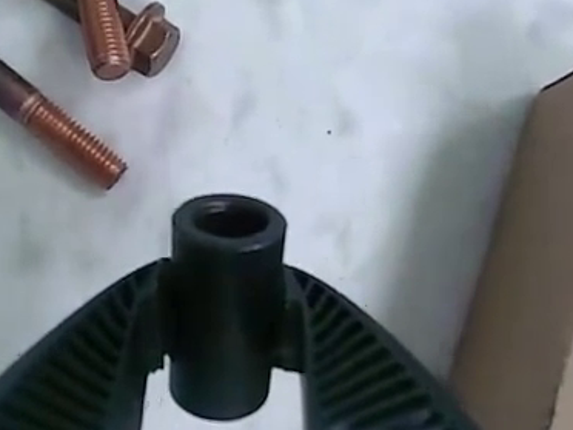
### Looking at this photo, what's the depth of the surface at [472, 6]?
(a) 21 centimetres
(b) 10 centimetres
(a) 21 centimetres

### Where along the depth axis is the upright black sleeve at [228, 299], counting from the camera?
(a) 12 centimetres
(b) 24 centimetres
(a) 12 centimetres

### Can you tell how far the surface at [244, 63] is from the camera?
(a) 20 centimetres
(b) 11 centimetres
(a) 20 centimetres

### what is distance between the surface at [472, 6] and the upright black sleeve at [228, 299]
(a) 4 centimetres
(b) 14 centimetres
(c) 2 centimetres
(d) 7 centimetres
(b) 14 centimetres

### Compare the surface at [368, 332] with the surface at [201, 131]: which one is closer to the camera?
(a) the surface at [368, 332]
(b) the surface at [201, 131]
(a) the surface at [368, 332]

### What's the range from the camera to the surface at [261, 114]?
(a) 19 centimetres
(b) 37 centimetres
(a) 19 centimetres

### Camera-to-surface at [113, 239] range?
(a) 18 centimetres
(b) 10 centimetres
(a) 18 centimetres

